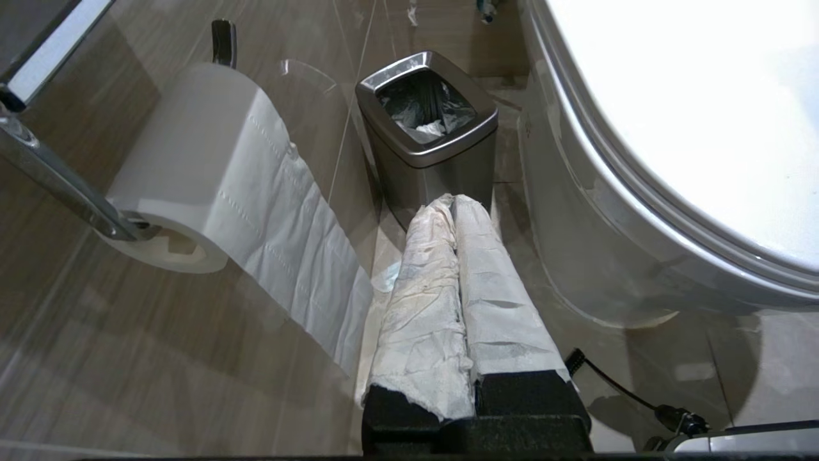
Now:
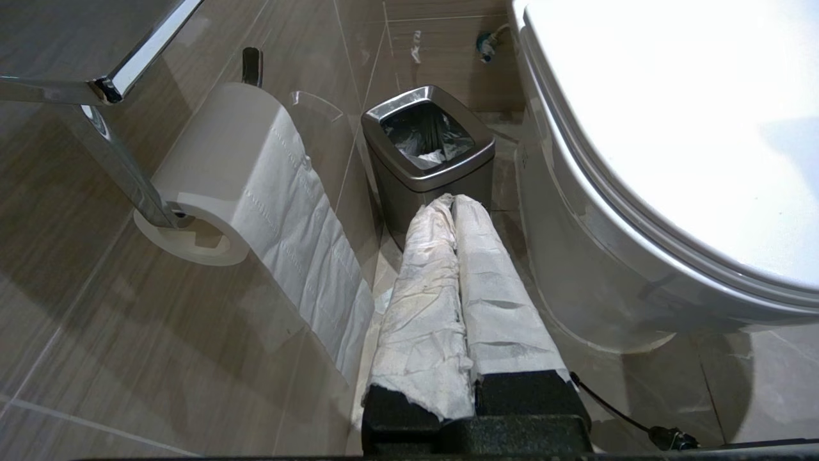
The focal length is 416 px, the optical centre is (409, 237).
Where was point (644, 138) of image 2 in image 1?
[663, 110]
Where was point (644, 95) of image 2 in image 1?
[662, 60]
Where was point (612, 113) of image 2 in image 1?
[627, 82]
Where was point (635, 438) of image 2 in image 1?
[640, 413]
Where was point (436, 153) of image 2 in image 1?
[436, 124]
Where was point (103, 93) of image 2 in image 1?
[1, 101]
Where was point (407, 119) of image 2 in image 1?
[404, 88]
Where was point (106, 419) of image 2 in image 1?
[84, 441]
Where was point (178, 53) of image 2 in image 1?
[140, 26]
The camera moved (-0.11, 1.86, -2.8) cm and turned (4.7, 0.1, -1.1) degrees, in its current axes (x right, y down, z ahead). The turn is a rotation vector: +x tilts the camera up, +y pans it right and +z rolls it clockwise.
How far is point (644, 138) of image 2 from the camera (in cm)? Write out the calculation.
Match in image 1: (663, 110)
Lens distortion: small
Corrected for the turn = (663, 110) rotated by (-4.7, -0.1, 1.1) degrees = (659, 151)
Disparity in x = 659 - 644 = 15 px
Pixels from centre = 659 - 409 = 250 px
Depth = (focal length × move right - pixels from centre × move ahead) / disparity = (416 × (-0.11) - 250 × (-2.8)) / 15 = (-45.76 - (-700)) / 15 = 654.24 / 15 = 43.6 cm
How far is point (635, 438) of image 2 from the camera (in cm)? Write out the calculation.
Match in image 1: (640, 413)
Lens distortion: small
Corrected for the turn = (640, 413) rotated by (-4.7, -0.1, 1.1) degrees = (644, 459)
Disparity in y = 459 - 438 = 21 px
Pixels from centre = 459 - 237 = 222 px
Depth = (focal length × move down - pixels from centre × move ahead) / disparity = (416 × 1.86 - 222 × (-2.8)) / 21 = (773.76 - (-621.6)) / 21 = 1395.36 / 21 = 66.4 cm
